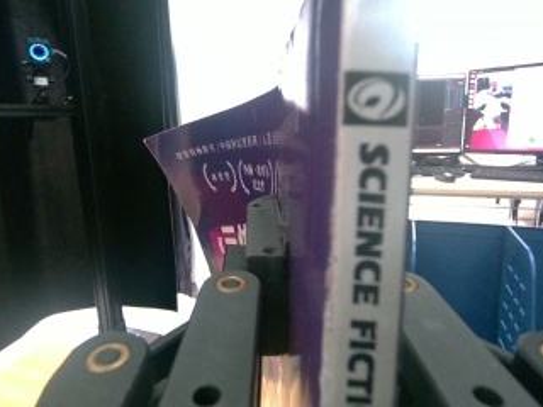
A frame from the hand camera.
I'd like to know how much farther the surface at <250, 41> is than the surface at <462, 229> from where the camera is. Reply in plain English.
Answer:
The difference in camera distance, the surface at <250, 41> minus the surface at <462, 229>, is 1.49 metres.
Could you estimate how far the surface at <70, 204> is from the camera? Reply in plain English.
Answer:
Along the camera's viewing axis, the surface at <70, 204> is 1.49 metres out.
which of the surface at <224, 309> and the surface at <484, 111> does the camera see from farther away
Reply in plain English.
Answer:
Of the two, the surface at <224, 309> and the surface at <484, 111>, the farther is the surface at <484, 111>.
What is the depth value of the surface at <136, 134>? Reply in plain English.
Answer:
The surface at <136, 134> lies at roughly 1.44 metres from the camera.
